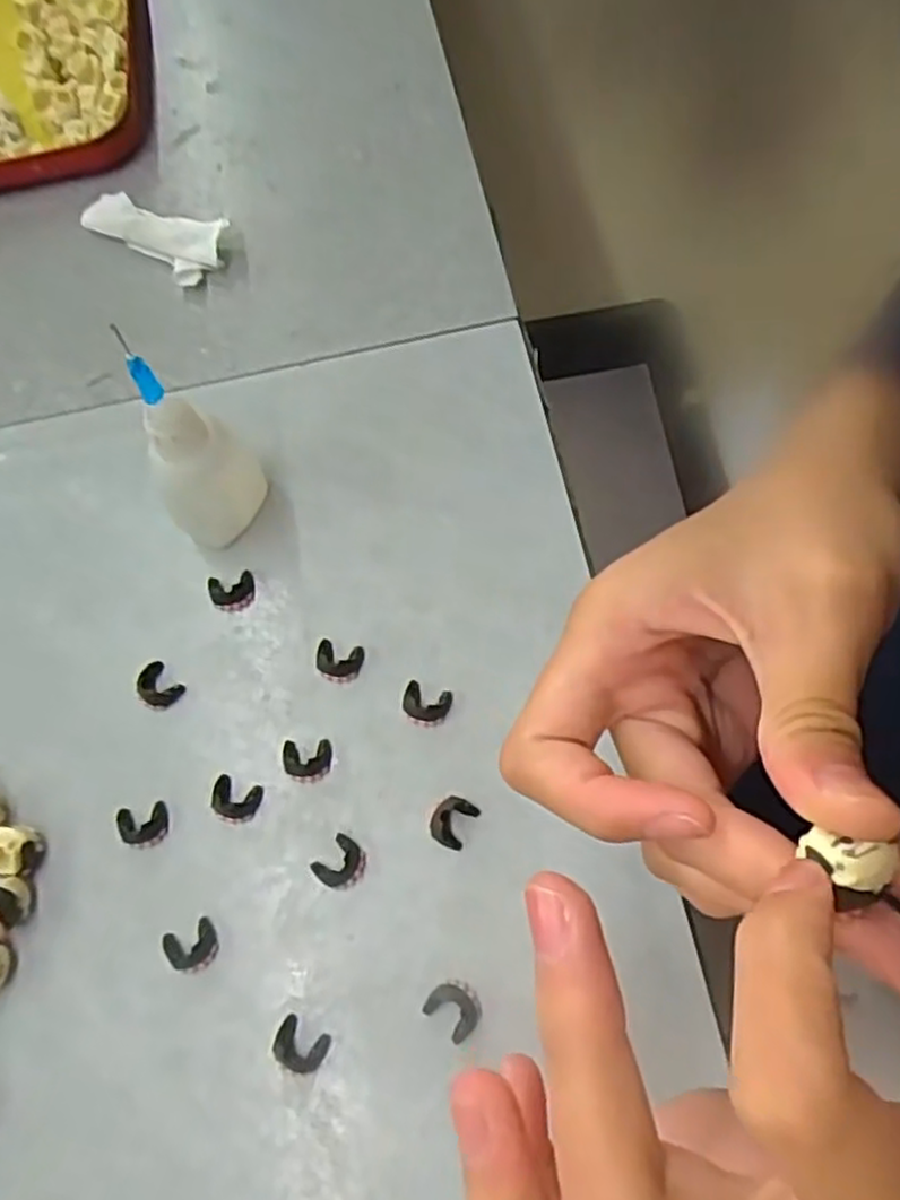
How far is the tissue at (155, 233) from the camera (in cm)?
36.6
